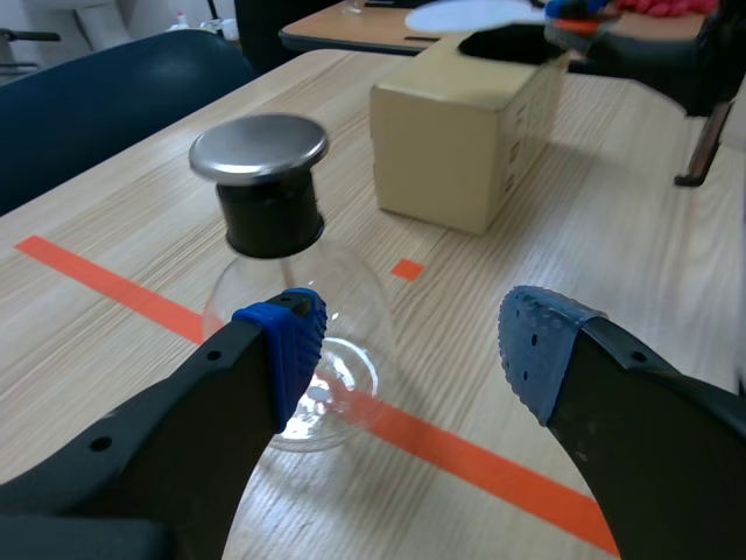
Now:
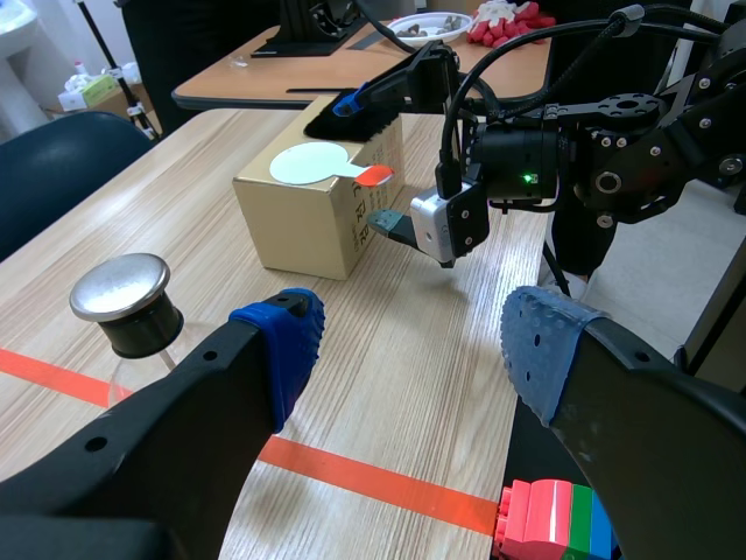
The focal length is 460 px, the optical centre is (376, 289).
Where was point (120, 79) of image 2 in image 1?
[219, 31]
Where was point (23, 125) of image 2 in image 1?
hidden
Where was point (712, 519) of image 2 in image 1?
on the gripper
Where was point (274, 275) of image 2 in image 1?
[391, 220]
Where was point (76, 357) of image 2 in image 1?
[155, 276]
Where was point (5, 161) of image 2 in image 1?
[107, 67]
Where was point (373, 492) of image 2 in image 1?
[531, 507]
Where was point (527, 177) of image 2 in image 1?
out of view
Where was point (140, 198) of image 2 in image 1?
hidden
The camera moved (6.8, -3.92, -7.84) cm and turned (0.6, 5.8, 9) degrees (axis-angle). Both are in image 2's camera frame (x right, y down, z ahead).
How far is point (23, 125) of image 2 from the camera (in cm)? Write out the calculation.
Same point in image 1: hidden, so can't triangulate
Estimated depth ≈ 205.2 cm
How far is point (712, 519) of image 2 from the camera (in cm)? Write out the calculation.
Same point in image 1: it moves with the camera, so can't triangulate
Estimated depth ≈ 7.3 cm
